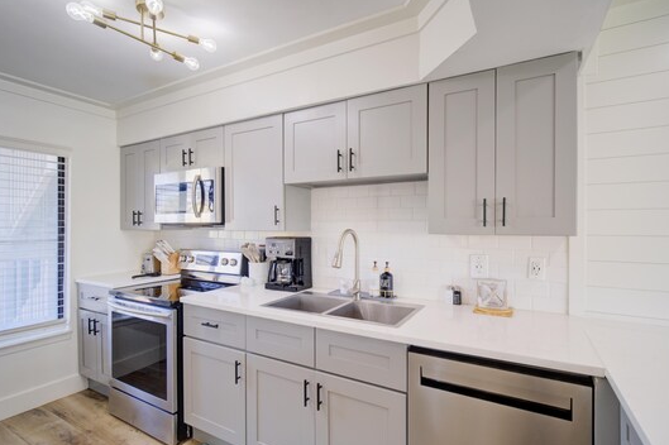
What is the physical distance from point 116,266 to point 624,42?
4.14 meters

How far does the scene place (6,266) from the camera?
2603 mm

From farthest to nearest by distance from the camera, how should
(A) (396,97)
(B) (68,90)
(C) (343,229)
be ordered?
(B) (68,90)
(C) (343,229)
(A) (396,97)

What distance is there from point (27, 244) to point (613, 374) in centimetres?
383

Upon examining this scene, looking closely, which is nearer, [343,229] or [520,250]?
[520,250]

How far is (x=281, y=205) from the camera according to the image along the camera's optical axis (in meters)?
2.31

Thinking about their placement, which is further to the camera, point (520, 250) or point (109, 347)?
point (109, 347)

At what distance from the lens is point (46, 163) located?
2.86 meters

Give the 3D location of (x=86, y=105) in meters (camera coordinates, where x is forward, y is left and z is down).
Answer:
(3.07, 2.27, -1.06)

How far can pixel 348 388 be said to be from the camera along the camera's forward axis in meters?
1.57

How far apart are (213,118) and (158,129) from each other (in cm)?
70

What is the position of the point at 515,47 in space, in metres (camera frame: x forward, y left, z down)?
(1.46, -0.80, -0.77)

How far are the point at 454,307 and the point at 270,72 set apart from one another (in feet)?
6.40

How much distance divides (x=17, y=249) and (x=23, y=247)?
0.14ft

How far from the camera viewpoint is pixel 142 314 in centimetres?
229

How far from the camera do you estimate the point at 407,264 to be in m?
2.15

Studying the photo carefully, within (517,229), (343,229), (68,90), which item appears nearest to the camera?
(517,229)

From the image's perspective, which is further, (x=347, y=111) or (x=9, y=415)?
(x=9, y=415)

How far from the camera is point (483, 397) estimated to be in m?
1.28

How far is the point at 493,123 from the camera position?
5.38ft

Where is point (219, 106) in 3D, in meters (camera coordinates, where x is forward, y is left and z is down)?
(2.56, 0.88, -0.88)

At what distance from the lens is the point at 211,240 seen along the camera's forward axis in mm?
3108

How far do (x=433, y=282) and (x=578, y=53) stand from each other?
4.48ft
